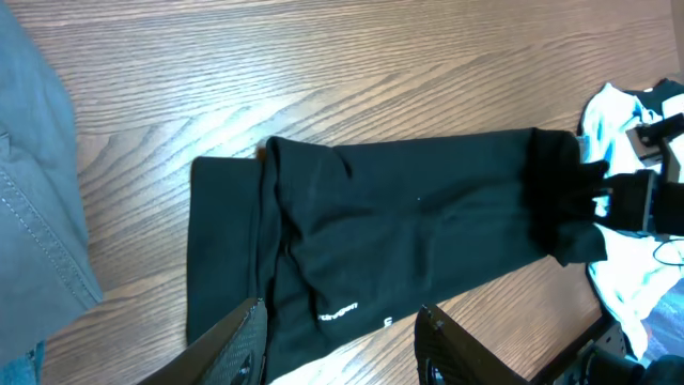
Measured only along the gripper's pointing direction, how far away from the fingertips is the denim? Answer in a sentence. Answer: The denim lies ahead of the gripper tips, along the gripper axis, by 10.7 cm.
Sideways distance, fingertips to the black shirt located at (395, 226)? Answer in a sentence. Answer: To be in line with the black shirt, the fingertips should slide 5.9 cm right.
Is the black shirt still farther away than 10 cm along the line the tool tip is pointing? Answer: yes
